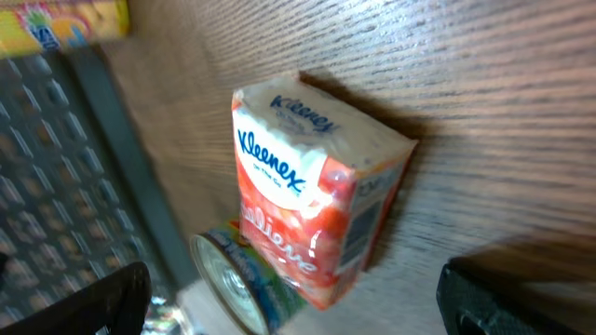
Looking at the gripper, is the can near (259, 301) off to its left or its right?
Left
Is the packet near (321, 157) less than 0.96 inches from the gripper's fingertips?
No
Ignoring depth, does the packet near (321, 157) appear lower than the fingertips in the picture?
No
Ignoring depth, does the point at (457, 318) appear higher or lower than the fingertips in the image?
Lower
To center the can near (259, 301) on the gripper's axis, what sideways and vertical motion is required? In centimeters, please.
1.7 centimeters left and 4.9 centimeters down
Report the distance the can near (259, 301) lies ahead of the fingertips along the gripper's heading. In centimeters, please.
~3.4 centimeters
